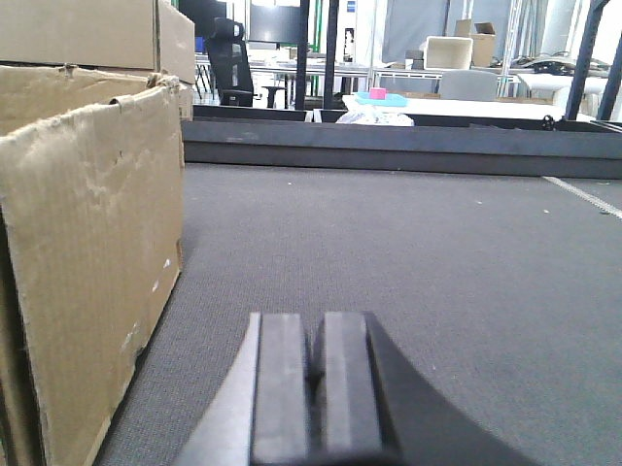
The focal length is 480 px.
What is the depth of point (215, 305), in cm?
43.7
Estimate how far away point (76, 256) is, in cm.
22.5
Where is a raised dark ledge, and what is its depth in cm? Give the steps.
Location: (389, 146)
Opposite edges: (401, 170), (403, 127)
Apparent span = sqrt((403 - 401)**2 + (170 - 127)**2) = 43 px
Actual span ~ 8.1 cm
Distance from the camera = focal length * actual span / apparent span = 480 * 8.1 / 43 = 90.4 cm
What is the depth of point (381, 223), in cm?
64.9
